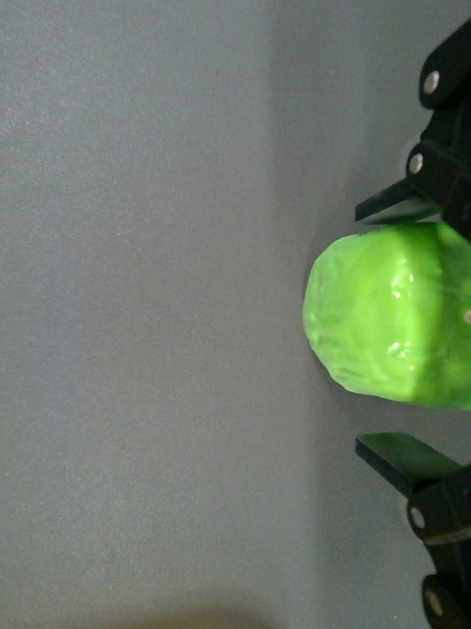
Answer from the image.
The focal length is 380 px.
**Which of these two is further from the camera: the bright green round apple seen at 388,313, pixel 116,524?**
pixel 116,524

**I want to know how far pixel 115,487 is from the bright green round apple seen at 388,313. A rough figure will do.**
5 in

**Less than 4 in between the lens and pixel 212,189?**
no

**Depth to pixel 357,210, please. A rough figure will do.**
6 in

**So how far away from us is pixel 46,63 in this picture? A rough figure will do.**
6 in

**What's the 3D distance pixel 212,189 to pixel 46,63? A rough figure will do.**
3 in

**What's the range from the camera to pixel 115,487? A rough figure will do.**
7 in

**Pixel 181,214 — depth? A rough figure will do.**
7 in

